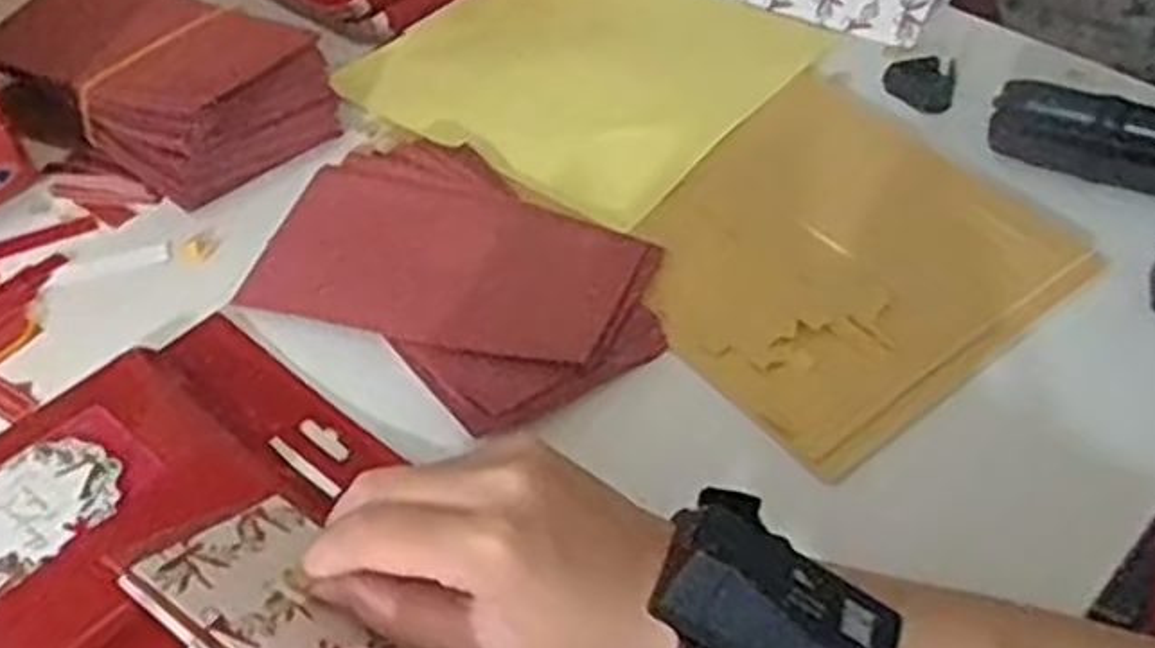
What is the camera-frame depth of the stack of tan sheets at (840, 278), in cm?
57.4
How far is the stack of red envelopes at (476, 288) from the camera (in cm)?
55.7
